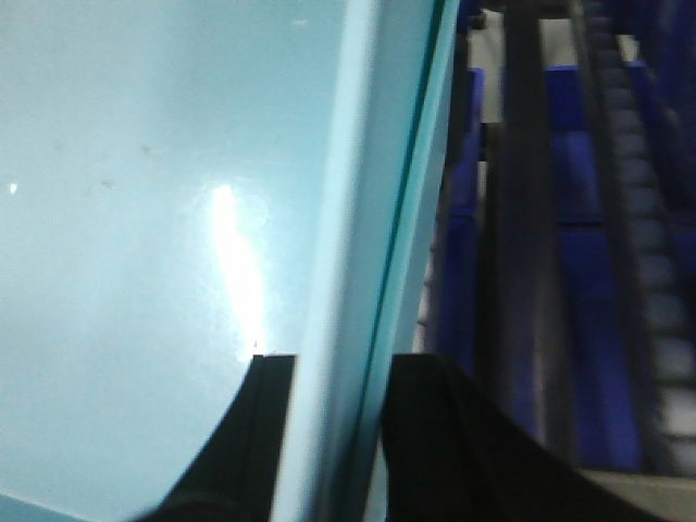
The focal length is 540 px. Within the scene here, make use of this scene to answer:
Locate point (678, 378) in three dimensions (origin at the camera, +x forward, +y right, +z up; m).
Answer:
(0.335, 0.202, -0.083)

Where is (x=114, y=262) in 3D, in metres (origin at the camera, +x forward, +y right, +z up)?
(0.207, -0.089, -0.007)

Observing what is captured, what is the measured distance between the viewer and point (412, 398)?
9.5cm

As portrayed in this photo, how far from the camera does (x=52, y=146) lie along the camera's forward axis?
22.0cm

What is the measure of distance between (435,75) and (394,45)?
38 mm

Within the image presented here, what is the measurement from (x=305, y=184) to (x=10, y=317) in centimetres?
12.9

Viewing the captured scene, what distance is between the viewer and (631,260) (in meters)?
0.403

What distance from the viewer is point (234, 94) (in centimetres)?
21.0

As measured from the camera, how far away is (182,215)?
20.3 cm

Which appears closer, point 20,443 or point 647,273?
point 20,443

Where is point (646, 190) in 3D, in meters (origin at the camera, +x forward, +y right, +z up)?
(0.454, 0.248, 0.044)

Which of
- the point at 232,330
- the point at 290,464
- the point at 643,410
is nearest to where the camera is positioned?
the point at 290,464

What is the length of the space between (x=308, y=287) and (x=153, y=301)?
0.059m

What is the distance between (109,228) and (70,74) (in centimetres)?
6.8

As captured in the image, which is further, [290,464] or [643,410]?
[643,410]

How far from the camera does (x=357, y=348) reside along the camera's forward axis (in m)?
0.097

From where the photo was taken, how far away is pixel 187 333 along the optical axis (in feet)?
0.640

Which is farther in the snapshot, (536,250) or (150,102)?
(536,250)

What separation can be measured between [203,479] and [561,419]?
29.0cm

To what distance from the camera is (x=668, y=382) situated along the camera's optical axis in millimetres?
334

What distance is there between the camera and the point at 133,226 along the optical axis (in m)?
0.207

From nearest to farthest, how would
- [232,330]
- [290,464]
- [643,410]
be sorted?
[290,464]
[232,330]
[643,410]

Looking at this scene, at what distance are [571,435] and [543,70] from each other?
0.378m
